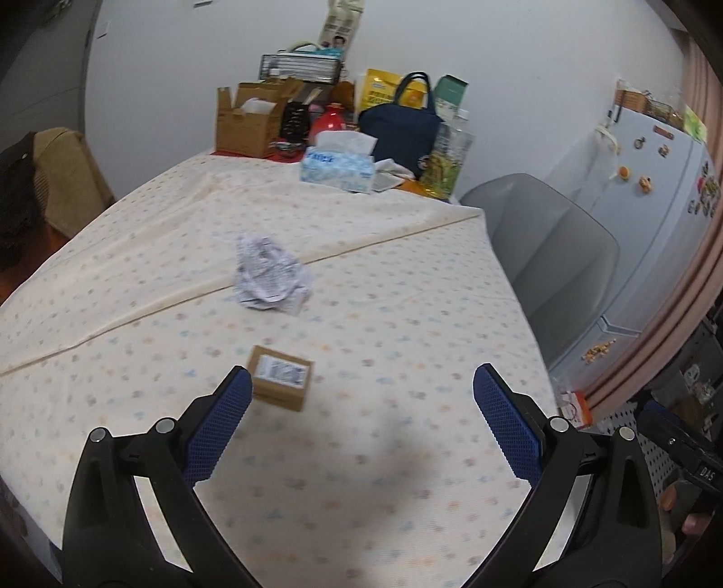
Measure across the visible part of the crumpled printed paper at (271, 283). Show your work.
Physical span ≈ 6.1 cm
Opposite edges: (268, 310), (277, 243)
Apparent span = √((277 - 268)² + (310 - 243)²) = 68 px
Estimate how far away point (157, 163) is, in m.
0.937
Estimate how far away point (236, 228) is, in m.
0.333
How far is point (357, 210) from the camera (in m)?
0.439
